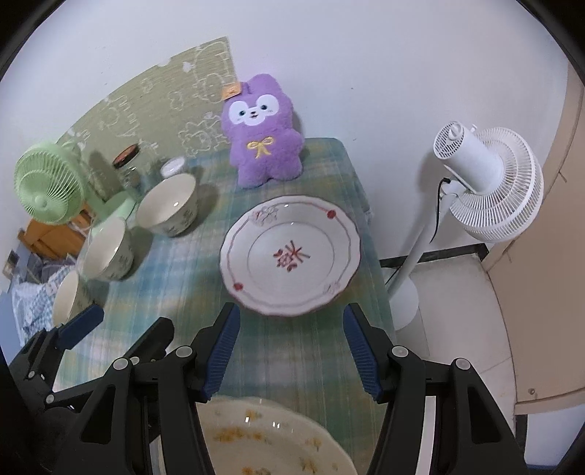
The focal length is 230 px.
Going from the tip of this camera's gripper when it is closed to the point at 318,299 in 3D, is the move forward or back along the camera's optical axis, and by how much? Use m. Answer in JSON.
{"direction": "forward", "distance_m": 0.105}

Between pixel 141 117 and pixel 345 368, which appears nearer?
pixel 345 368

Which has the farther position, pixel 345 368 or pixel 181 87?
pixel 181 87

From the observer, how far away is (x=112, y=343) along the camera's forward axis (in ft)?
0.870

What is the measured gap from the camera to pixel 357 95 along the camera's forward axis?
383mm

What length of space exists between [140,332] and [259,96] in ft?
1.441

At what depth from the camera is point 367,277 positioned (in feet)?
0.873

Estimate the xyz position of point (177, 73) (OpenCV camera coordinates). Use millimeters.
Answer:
(-233, -363, 310)

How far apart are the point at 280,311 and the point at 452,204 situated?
0.472 m

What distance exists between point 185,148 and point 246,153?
0.234m

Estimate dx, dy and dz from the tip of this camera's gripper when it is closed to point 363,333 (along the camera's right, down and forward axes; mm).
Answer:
(29, -2, -44)

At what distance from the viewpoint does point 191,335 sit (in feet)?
0.852

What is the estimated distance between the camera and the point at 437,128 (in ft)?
1.390

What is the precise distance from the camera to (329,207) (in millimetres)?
299

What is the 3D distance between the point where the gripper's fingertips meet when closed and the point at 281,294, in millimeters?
144

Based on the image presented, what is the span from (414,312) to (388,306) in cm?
79.0

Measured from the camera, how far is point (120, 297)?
0.314 m

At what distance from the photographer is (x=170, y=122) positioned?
0.406 meters

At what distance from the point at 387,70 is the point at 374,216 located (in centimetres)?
47.3

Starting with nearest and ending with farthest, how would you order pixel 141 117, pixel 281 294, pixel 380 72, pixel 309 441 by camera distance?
pixel 309 441, pixel 281 294, pixel 380 72, pixel 141 117

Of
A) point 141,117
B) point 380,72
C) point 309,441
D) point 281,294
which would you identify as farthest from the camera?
point 141,117

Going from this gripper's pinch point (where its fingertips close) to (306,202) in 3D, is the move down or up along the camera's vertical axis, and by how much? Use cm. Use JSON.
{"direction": "up", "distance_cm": 10.4}

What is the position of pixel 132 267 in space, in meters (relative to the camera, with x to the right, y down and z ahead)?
(-0.296, 0.032, 0.348)

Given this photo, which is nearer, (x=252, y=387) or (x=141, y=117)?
(x=252, y=387)

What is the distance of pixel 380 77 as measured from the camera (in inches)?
13.43

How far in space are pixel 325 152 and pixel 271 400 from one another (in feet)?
1.419

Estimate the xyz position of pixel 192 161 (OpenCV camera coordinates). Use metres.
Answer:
(-0.244, -0.221, 0.491)
